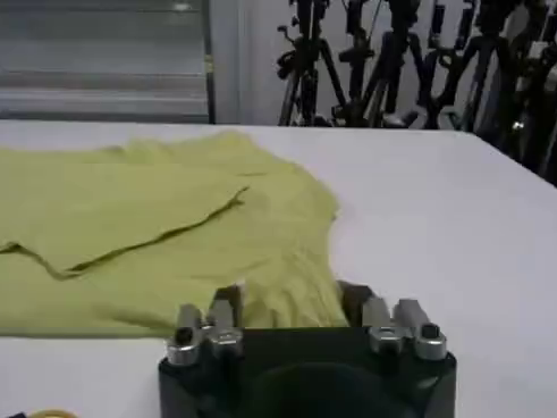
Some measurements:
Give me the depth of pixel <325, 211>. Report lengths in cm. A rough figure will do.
33
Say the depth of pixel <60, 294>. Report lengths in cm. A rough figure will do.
23
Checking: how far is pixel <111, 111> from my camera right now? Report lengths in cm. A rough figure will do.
102
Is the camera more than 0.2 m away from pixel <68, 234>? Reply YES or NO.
YES
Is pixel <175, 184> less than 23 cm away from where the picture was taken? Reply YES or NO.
NO
